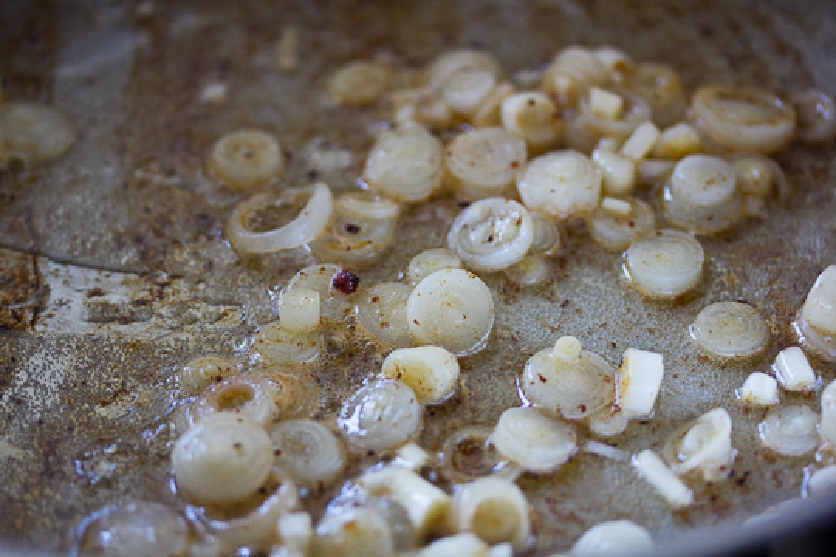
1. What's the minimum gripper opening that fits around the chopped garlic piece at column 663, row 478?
~0.003 m.
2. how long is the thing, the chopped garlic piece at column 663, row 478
~0.011 m.
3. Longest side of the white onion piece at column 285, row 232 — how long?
~0.019 m.
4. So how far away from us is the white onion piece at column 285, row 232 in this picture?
~0.236 m.
